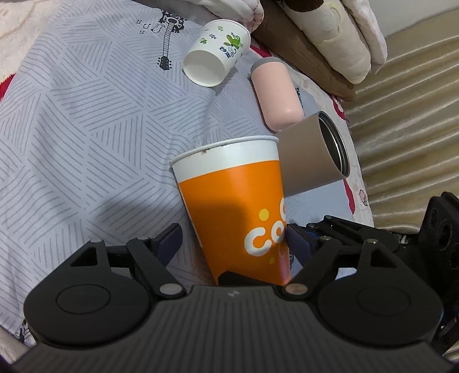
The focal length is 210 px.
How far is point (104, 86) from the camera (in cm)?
15.5
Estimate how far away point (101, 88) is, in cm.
15.3
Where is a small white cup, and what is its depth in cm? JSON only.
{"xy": [222, 42], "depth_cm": 20.2}
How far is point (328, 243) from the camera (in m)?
0.090
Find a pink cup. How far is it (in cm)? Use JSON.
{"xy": [276, 93], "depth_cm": 28.6}
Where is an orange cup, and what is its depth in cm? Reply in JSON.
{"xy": [230, 182], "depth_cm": 13.3}
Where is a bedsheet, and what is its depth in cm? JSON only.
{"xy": [99, 105], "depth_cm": 14.9}
